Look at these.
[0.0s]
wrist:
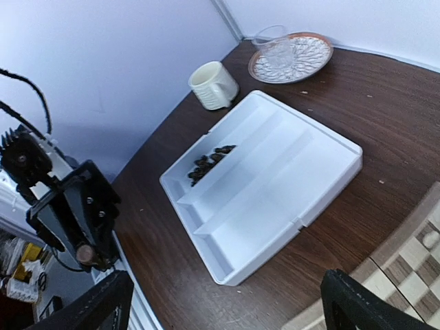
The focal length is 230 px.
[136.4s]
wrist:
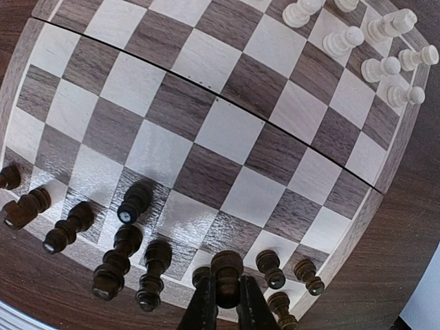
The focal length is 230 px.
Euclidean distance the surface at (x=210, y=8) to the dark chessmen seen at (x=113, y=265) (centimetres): 15
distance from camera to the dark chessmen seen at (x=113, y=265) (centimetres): 10
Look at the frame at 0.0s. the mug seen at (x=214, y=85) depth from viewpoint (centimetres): 50
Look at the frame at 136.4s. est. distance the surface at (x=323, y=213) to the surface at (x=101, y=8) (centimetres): 19
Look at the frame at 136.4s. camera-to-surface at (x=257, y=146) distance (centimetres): 13
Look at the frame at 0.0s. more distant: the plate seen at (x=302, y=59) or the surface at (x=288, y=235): plate seen at (x=302, y=59)
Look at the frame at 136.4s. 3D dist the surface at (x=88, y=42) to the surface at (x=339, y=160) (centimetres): 17
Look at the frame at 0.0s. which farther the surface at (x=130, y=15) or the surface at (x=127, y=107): surface at (x=127, y=107)
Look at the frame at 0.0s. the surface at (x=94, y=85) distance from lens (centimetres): 57
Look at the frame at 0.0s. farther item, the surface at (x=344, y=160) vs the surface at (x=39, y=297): surface at (x=39, y=297)
